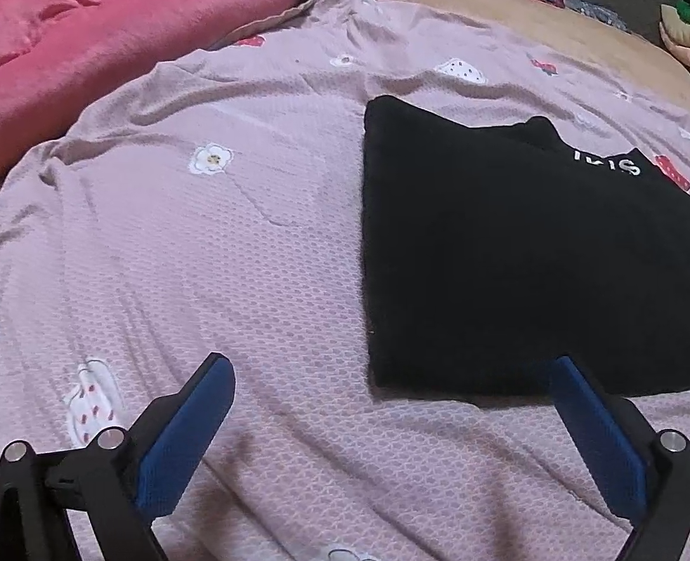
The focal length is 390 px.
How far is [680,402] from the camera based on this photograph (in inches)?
6.29

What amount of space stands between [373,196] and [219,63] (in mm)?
260

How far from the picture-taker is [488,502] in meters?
0.136

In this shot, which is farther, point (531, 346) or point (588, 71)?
point (588, 71)

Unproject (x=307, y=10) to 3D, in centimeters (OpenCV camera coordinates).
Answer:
(-7.3, -42.8, 51.7)

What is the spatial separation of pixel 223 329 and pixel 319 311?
1.93 inches

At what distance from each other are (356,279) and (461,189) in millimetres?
94

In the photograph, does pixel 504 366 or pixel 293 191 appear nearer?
pixel 504 366

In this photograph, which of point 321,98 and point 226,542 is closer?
point 226,542

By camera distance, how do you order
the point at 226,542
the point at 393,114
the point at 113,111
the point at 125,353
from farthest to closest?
1. the point at 113,111
2. the point at 393,114
3. the point at 125,353
4. the point at 226,542

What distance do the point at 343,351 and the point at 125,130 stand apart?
270 millimetres

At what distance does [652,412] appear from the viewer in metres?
0.158

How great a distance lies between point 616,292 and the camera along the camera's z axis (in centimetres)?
19.5

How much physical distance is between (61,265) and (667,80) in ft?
4.427

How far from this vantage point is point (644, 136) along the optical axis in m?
0.379

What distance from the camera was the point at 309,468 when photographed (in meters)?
0.140

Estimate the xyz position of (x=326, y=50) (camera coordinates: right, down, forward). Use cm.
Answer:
(-3.0, -29.1, 43.8)

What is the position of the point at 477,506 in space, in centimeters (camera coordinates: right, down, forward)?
(5.1, 9.5, 13.6)

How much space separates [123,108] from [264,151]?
15.6 centimetres

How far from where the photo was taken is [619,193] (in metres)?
0.269

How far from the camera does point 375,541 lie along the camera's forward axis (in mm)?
124

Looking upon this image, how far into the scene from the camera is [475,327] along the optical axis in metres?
0.182

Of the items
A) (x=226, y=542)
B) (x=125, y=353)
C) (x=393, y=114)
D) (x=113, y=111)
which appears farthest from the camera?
(x=113, y=111)
